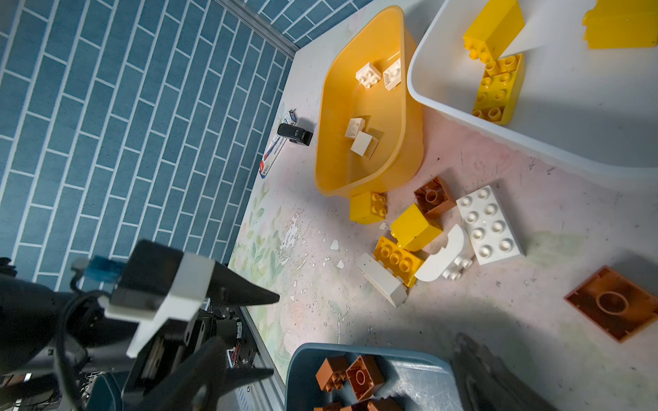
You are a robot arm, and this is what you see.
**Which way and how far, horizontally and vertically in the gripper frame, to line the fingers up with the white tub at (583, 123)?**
20.6 centimetres right and 6.5 centimetres up

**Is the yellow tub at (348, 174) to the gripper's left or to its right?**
right

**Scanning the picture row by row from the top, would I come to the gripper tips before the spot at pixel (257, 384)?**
yes

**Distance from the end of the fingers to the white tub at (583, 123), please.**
25.6 centimetres

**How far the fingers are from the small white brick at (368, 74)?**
41.0 centimetres

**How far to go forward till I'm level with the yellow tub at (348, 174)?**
31.8 centimetres

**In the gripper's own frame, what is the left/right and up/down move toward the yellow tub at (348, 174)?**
2.8 centimetres right and 3.3 centimetres down

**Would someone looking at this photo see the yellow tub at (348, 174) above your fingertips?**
yes

